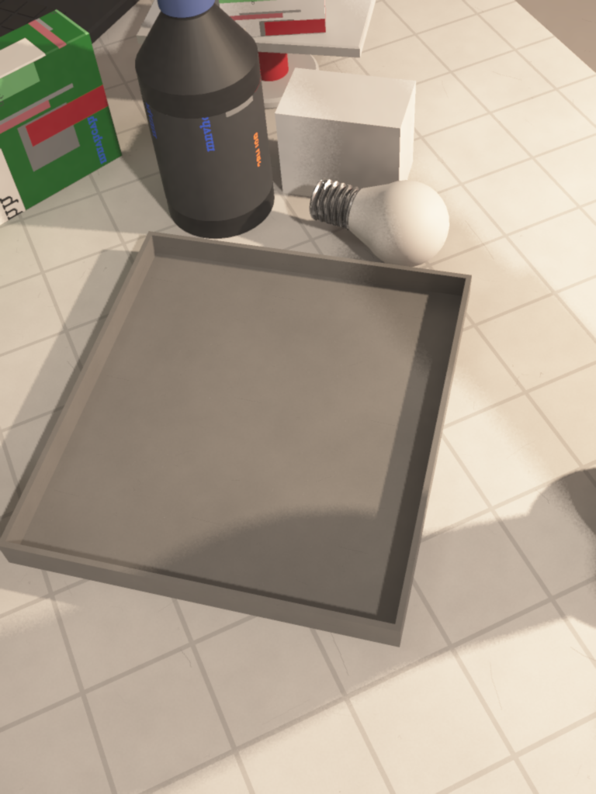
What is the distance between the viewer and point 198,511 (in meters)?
0.47

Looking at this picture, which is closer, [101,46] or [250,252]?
[250,252]

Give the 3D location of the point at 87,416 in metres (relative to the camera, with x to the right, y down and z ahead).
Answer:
(-0.113, 0.011, 0.505)

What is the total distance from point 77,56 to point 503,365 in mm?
311

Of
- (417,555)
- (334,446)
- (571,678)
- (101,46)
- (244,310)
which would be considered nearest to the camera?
(571,678)

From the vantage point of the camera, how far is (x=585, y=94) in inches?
25.23

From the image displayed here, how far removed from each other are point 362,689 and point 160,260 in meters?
0.29

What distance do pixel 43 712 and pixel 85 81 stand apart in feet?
1.22

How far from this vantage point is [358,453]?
0.48 metres

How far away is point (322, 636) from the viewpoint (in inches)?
16.83

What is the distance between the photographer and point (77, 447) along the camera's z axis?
494mm

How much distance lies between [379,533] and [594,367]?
155mm

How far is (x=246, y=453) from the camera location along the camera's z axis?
48.4 centimetres

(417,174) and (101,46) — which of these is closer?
(417,174)

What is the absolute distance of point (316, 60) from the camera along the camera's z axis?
684mm

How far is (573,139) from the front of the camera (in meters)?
0.61

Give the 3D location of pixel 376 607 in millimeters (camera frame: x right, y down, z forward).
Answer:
(36, 96, 431)
